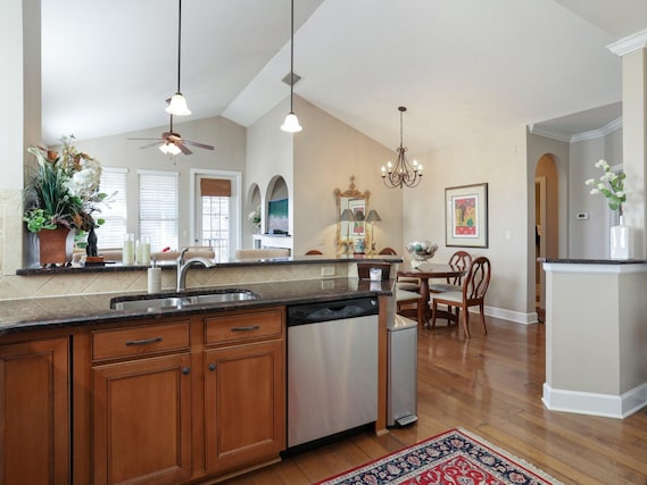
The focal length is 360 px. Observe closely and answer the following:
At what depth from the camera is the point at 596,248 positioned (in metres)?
5.31

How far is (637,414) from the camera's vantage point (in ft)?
8.53

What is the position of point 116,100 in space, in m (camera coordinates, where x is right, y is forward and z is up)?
(-2.79, 4.67, 1.92)

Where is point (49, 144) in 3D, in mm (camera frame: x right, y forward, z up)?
(-4914, 6157, 1752)

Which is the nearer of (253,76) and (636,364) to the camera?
(636,364)

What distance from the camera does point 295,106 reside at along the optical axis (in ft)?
18.7

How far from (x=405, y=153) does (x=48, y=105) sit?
5400 millimetres

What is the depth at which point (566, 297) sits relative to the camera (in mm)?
2684

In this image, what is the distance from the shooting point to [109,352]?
1480mm

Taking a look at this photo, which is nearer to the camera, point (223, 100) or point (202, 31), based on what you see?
point (202, 31)

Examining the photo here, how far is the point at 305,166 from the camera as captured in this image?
5715 mm

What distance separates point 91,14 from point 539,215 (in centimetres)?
746

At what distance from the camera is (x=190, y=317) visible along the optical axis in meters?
1.65

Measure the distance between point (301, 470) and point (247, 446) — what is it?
0.34m

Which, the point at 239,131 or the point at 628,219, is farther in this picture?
the point at 239,131

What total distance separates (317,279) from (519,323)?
3.67 meters

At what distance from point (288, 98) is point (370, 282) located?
14.2ft

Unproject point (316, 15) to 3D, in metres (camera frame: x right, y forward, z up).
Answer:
(-0.08, 3.93, 2.51)

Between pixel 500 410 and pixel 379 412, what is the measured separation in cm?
98

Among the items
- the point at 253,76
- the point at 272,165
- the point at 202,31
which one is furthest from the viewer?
the point at 272,165

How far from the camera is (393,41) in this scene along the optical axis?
13.1 feet

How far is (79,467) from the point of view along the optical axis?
144 cm

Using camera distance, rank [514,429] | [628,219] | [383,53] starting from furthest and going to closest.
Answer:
[383,53]
[628,219]
[514,429]
